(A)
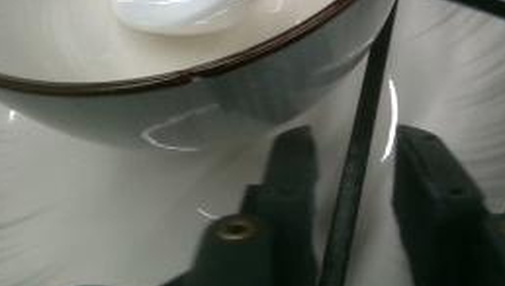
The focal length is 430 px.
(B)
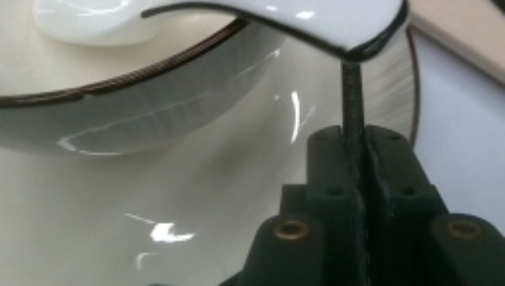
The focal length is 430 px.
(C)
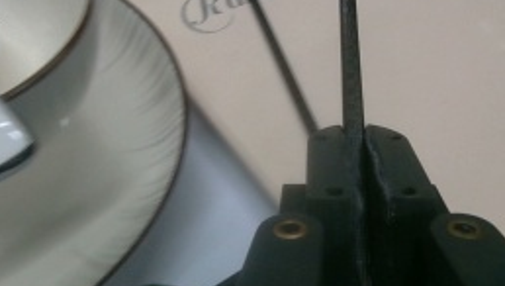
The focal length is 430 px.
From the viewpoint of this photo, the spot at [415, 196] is 0.075 metres away.
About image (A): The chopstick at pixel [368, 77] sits 0.140 metres from the camera.
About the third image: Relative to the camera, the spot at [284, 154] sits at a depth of 0.210 metres.
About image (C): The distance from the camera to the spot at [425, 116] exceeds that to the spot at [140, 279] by 0.062 metres.
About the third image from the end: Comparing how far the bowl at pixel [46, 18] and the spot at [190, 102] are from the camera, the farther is the bowl at pixel [46, 18].
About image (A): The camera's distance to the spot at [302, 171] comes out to 0.082 metres.
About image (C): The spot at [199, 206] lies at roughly 0.192 metres from the camera.
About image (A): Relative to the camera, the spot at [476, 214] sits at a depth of 0.067 metres.
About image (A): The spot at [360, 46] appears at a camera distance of 0.088 metres.
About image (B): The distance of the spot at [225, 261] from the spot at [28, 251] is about 0.060 metres.
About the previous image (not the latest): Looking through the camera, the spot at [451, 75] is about 0.164 metres away.
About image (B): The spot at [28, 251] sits 0.139 metres from the camera.
